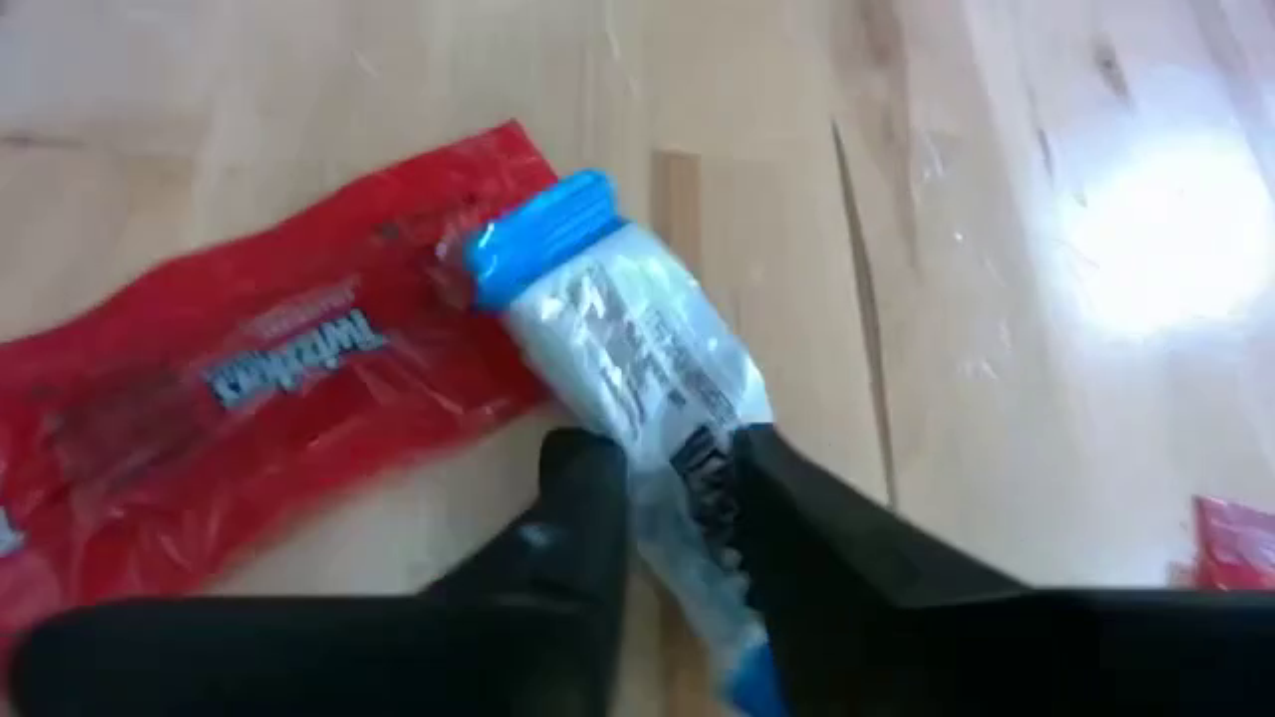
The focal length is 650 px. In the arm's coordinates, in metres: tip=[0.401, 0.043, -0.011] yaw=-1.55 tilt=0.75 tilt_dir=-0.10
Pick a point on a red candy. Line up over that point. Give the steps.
Red candy: at (261, 389)
Spot straight below the gripper: (698, 465)
Gap right in the picture ≈ -0.067 m
Gap up in the picture ≈ 0.006 m
Picture right, in the arm's axes = (cos(yaw), sin(yaw)) = (cos(-1.55), sin(-1.55)) = (0.021, -1.000)
Picture up, in the arm's axes = (-sin(yaw), cos(yaw)) = (1.000, 0.021)
Move = gap right * picture right + gap up * picture up = -0.067 * (0.021, -1.000) + 0.006 * (1.000, 0.021) = (0.005, 0.067) m
Target = tip + move = (0.401, 0.043) + (0.005, 0.067) = (0.406, 0.110) m
Length of the move = sqrt(0.005^2 + 0.067^2) = 0.067 m
Lined up before moving (within 0.02 m)? 0.067 >= 0.02, so no
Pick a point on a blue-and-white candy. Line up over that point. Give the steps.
Blue-and-white candy: at (628, 369)
Spot straight below the gripper: (698, 465)
Gap right in the picture ≈ -0.014 m
Gap up in the picture ≈ 0.010 m
Picture right, in the arm's axes = (cos(yaw), sin(yaw)) = (cos(-1.55), sin(-1.55)) = (0.021, -1.000)
Picture up, in the arm's axes = (-sin(yaw), cos(yaw)) = (1.000, 0.021)
Move = gap right * picture right + gap up * picture up = -0.014 * (0.021, -1.000) + 0.010 * (1.000, 0.021) = (0.010, 0.014) m
Target = tip + move = (0.401, 0.043) + (0.010, 0.014) = (0.411, 0.057) m
Length of the move = sqrt(0.010^2 + 0.014^2) = 0.017 m
Lined up before moving (within 0.02 m)? 0.017 < 0.02, so yes
